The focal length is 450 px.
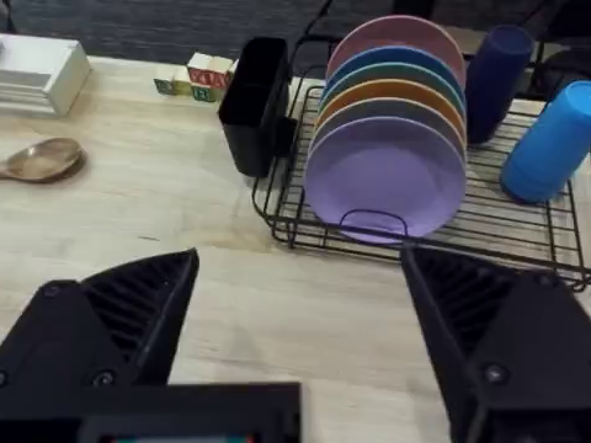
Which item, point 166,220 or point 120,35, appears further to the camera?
point 120,35

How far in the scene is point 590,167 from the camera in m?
0.614

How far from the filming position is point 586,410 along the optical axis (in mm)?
119

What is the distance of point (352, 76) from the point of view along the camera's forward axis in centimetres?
48.7

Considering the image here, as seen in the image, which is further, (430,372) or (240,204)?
(240,204)

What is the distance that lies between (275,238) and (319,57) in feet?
5.244

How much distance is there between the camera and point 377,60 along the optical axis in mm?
493

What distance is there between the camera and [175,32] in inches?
84.34

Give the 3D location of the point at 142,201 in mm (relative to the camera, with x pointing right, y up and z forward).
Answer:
(-201, 27, 591)

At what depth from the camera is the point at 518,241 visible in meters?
0.558

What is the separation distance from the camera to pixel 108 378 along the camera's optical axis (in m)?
0.131

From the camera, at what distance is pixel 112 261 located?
0.547 metres

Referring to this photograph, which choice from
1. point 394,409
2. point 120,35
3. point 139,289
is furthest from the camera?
point 120,35

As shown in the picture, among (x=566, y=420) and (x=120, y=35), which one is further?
(x=120, y=35)

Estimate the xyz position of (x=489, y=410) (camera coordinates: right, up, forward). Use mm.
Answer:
(51, -50, 120)

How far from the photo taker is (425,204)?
1.693 ft

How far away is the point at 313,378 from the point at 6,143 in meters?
0.542

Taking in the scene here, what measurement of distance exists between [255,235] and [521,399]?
0.457m

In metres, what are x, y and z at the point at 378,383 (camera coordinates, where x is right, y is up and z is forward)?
(0.087, -0.169, 0.473)

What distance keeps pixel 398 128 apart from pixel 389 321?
213 mm

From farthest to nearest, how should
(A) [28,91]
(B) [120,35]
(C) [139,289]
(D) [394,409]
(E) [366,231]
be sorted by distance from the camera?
(B) [120,35]
(A) [28,91]
(E) [366,231]
(D) [394,409]
(C) [139,289]

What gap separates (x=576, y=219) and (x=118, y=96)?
666 millimetres

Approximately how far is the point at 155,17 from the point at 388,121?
2122mm
